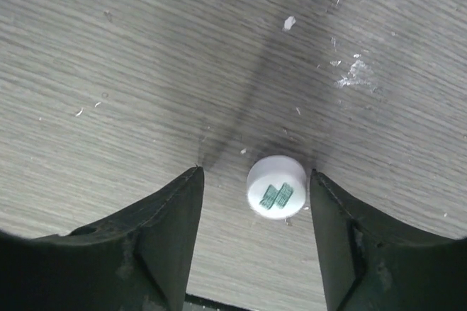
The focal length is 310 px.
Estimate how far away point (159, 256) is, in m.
0.088
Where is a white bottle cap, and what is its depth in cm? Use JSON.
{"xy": [277, 178], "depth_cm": 13.9}
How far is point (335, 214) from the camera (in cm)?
9.4
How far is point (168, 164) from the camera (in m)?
0.155
